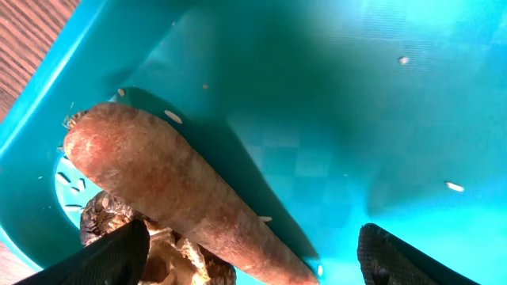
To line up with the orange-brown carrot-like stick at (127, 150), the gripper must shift left.
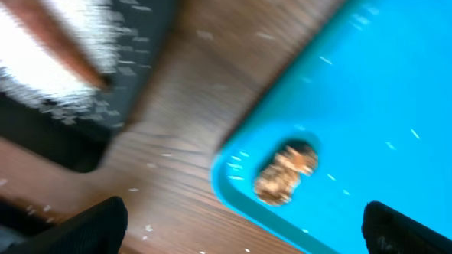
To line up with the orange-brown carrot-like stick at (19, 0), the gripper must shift left.
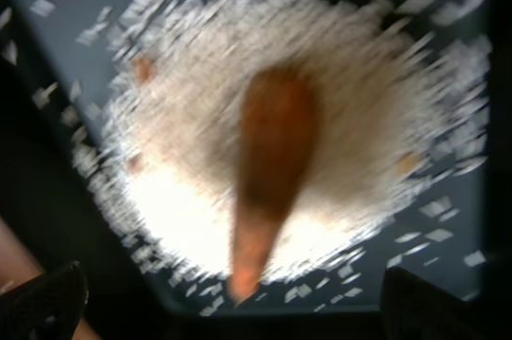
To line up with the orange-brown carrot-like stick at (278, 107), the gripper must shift right.
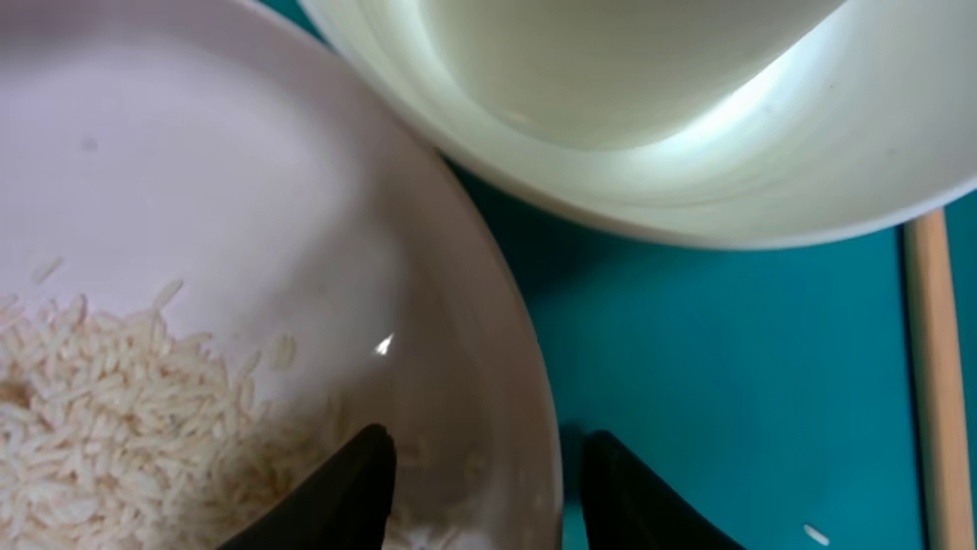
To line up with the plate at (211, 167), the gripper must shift left.
